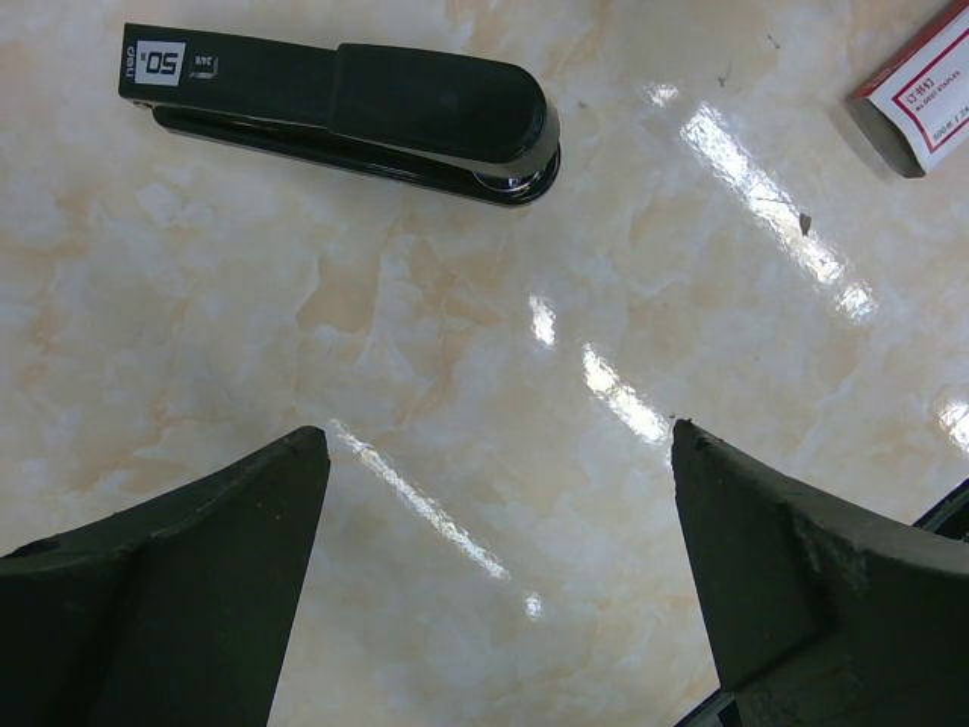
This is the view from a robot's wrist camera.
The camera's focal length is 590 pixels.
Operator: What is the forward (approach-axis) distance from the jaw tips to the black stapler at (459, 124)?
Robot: 74 mm
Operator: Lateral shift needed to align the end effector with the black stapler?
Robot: left: 11 mm
